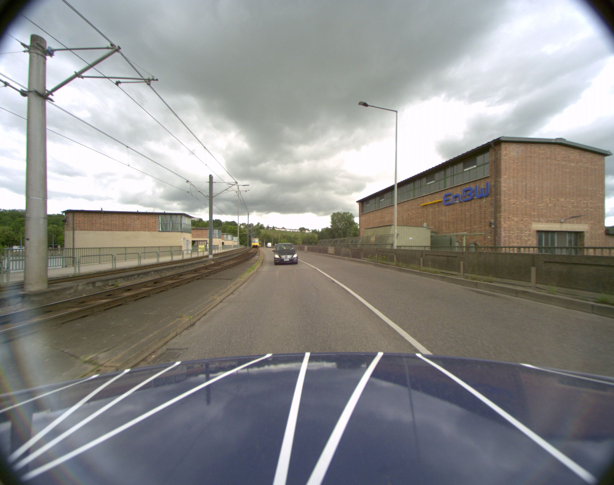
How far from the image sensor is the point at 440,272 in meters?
8.62

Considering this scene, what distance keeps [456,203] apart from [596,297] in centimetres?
1686

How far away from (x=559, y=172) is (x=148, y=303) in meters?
26.9

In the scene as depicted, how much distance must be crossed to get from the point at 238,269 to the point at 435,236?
15626mm

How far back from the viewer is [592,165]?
17353 mm

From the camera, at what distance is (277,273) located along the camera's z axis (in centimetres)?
1225

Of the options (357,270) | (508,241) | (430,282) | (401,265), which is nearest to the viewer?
(430,282)

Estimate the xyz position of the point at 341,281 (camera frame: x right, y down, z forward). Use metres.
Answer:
(1.48, 1.61, 9.46)

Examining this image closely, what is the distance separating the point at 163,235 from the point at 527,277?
33.2 metres

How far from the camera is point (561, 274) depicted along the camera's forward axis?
4.95 m

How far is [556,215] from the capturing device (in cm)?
1653

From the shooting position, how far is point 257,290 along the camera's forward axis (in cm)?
797

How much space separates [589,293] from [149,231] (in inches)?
1379

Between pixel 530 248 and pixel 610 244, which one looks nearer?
pixel 530 248

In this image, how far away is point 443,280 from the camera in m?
7.97

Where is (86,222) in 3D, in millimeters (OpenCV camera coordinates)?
(-26872, -2694, 26100)

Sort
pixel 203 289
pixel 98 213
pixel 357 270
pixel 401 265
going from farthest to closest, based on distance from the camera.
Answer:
pixel 98 213
pixel 357 270
pixel 401 265
pixel 203 289

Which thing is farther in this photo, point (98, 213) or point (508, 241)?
point (98, 213)

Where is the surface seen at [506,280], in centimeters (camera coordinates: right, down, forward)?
(568, 101, 618)

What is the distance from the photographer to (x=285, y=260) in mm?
15386

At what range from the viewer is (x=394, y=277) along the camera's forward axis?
10.1 m

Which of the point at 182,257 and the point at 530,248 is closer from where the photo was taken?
the point at 530,248

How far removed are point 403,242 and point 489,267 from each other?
1115cm
